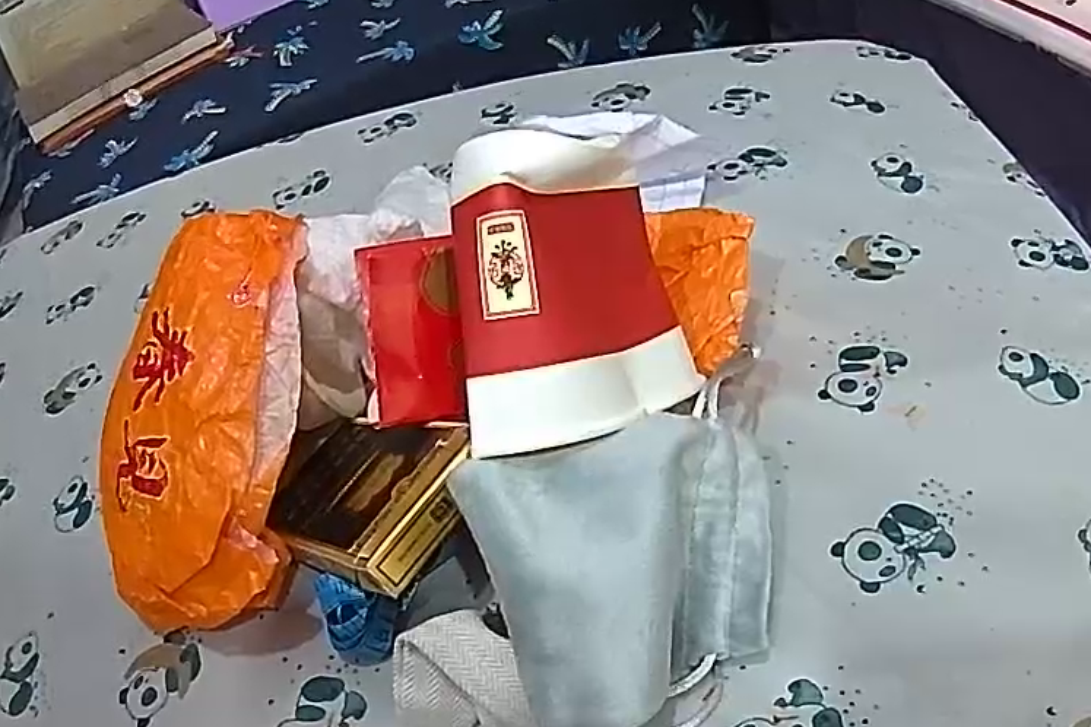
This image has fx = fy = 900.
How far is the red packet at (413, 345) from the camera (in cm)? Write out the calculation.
True span ≈ 5.7 cm
Opposite edges: (403, 239), (422, 424)
Apparent span = √((422 - 403)² + (424 - 239)²) = 186 px
Distance from the camera = focal length · true span / apparent span = 900 · 5.7 / 186 = 27.6 cm
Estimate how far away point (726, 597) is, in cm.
24.8
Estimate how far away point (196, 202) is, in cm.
48.0
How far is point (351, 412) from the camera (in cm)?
28.8
